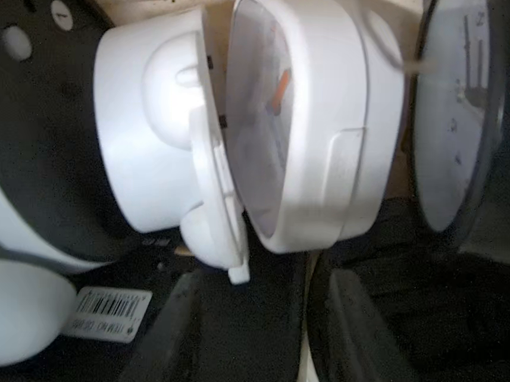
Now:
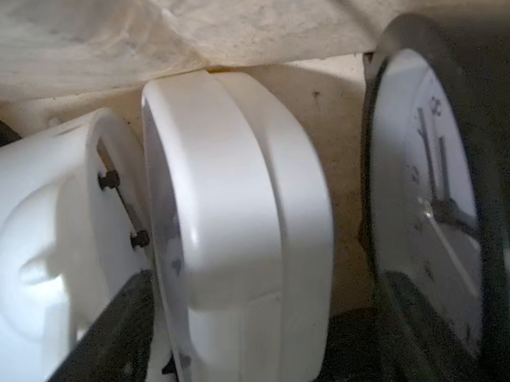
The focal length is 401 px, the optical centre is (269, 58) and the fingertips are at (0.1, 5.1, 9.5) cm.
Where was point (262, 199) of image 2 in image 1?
[355, 57]
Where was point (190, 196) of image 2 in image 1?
[302, 49]
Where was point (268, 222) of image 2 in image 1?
[358, 74]
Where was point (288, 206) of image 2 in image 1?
[372, 68]
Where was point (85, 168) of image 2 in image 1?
[202, 36]
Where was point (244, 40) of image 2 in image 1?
out of view
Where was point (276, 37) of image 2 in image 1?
out of view
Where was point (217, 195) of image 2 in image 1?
[322, 50]
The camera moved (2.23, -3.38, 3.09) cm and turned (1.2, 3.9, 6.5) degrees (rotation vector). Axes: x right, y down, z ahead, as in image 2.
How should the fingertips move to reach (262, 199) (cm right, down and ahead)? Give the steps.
Match in image 1: (355, 57)
Lens distortion: small
Without the rotation = (355, 57) rotated by (-1.2, -3.9, -6.5) degrees = (327, 57)
Shift in y = 57 − 199 = -142 px
Pixels from centre = 57 − 58 = -1 px
Depth = (focal length × move down − pixels from centre × move ahead) ÷ shift = (401 × (-3.38) − (-1) × 3.09) ÷ (-142) = (-1355.38 − (-3.09)) ÷ (-142) = -1352.29 ÷ (-142) = 9.5 cm
Right of the camera ≈ -0.2 cm
Down from the camera ≈ 3.1 cm
From the fingertips = (right, down, depth) − fingertips = (-0.2, 3.1, 9.5) − (0.1, 5.1, 9.5) = (-0.3, -2.0, 0.0) cm
Between the fingers? maybe
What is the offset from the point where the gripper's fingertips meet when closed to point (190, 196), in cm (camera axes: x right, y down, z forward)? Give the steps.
Match in image 1: (302, 49)
Lens distortion: small
Without the rotation = (302, 49) rotated by (-1.2, -3.9, -6.5) degrees = (274, 55)
Shift in y = 55 − 196 = -141 px
Pixels from centre = 55 − 58 = -3 px
Depth = (focal length × move down − pixels from centre × move ahead) ÷ shift = (401 × (-3.38) − (-3) × 3.09) ÷ (-141) = (-1355.38 − (-9.27)) ÷ (-141) = -1346.11 ÷ (-141) = 9.5 cm
Right of the camera ≈ -1.9 cm
Down from the camera ≈ 3.1 cm
From the fingertips = (right, down, depth) − fingertips = (-1.9, 3.1, 9.5) − (0.1, 5.1, 9.5) = (-2.0, -2.0, 0.0) cm
Between the fingers? maybe
